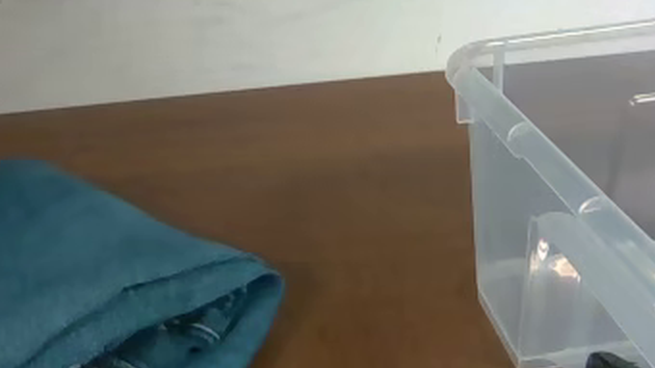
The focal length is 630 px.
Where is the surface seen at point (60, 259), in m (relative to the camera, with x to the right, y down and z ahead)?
(-0.138, 0.039, 0.314)

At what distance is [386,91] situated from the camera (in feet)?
1.969

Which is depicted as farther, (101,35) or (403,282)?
(101,35)

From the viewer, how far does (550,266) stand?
0.271m

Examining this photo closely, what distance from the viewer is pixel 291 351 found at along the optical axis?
1.081ft

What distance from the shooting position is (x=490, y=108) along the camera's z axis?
27.1cm

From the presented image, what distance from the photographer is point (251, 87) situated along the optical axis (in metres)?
0.627

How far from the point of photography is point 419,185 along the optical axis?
1.503ft

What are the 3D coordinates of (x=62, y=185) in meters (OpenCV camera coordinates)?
(-0.168, 0.001, 0.384)

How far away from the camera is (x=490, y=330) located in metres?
0.334

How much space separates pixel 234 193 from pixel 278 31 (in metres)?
0.204

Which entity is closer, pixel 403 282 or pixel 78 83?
pixel 403 282

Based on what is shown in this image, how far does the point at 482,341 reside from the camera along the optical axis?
1.078 feet

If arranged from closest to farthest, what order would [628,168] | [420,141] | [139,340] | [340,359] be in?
[139,340], [340,359], [628,168], [420,141]

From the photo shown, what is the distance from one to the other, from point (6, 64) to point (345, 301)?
0.445 meters

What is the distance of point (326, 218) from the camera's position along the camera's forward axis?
432 millimetres

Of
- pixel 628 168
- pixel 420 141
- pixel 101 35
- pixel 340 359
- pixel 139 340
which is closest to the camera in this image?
pixel 139 340

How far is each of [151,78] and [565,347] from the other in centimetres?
46.3

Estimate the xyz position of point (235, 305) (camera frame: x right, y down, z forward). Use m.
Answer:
(-0.047, 0.062, 0.320)

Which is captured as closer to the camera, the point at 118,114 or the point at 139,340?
the point at 139,340

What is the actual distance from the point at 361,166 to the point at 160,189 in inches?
6.13

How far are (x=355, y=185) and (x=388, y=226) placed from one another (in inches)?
2.18
